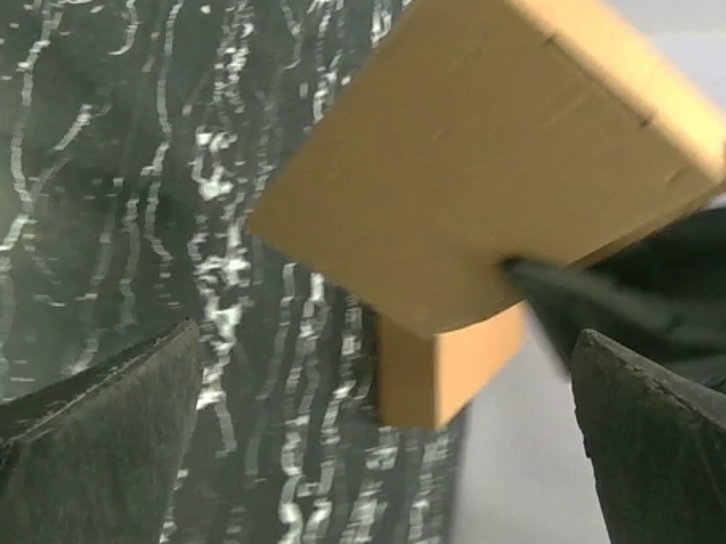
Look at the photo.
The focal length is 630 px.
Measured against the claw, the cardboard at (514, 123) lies right.
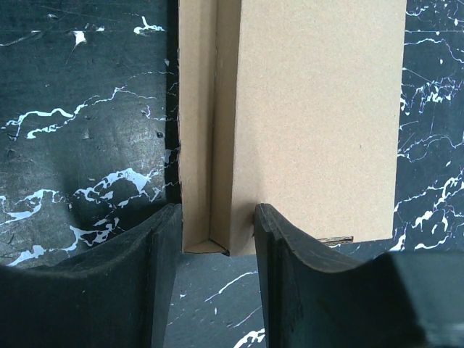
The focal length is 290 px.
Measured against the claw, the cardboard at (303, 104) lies right.
